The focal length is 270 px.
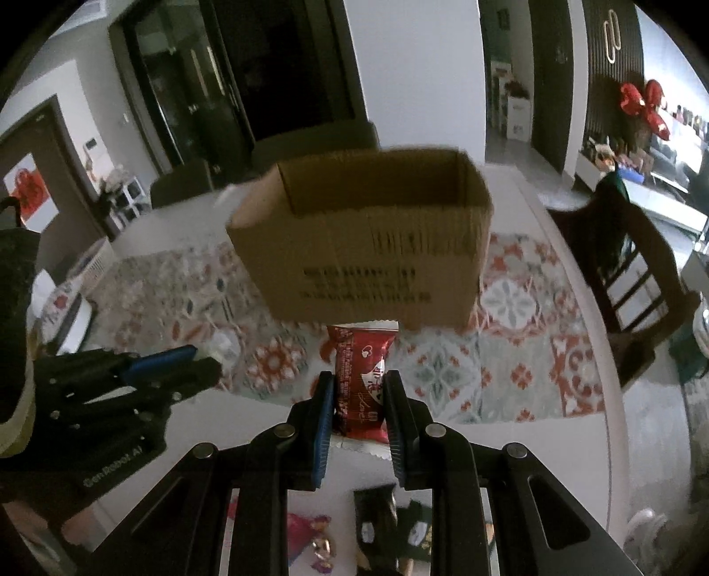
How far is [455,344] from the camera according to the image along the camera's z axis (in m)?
0.283

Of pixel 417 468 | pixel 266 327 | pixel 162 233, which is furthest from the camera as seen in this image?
pixel 162 233

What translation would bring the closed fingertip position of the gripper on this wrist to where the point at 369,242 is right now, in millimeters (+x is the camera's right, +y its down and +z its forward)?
(7, -87, 86)

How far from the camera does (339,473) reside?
0.711 ft

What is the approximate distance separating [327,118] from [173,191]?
0.982 meters

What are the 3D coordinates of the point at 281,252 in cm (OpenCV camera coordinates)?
(-7.0, -4.8, 23.8)

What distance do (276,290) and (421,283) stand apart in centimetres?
15.2

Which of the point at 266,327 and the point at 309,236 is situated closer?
the point at 309,236

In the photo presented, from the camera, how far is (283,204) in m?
0.334

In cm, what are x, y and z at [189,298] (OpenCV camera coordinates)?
(-29.7, -1.1, 41.3)

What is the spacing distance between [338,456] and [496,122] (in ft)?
13.065

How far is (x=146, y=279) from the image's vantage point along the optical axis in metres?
0.497

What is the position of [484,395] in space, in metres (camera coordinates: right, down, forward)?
(0.124, 0.089, 0.240)

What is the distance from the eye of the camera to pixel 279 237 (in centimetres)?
22.4

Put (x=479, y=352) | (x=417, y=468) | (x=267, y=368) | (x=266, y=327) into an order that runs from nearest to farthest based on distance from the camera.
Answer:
(x=417, y=468)
(x=479, y=352)
(x=267, y=368)
(x=266, y=327)

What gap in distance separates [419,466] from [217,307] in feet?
1.305

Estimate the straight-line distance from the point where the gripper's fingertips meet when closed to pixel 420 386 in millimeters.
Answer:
151

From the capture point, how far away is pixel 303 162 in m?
0.304

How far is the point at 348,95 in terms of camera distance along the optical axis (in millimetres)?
1136

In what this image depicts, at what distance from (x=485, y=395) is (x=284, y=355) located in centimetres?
22.6

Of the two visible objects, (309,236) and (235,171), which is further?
(235,171)

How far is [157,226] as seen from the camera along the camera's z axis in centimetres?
69.7

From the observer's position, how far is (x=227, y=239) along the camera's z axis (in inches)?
20.20

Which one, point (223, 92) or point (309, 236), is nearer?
point (309, 236)

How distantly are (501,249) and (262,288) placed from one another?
332 millimetres

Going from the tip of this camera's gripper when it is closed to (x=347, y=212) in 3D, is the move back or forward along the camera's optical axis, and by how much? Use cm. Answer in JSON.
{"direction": "forward", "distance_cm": 6.7}

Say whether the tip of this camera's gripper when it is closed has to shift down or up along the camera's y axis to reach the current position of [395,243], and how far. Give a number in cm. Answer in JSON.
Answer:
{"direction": "up", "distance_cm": 8.5}
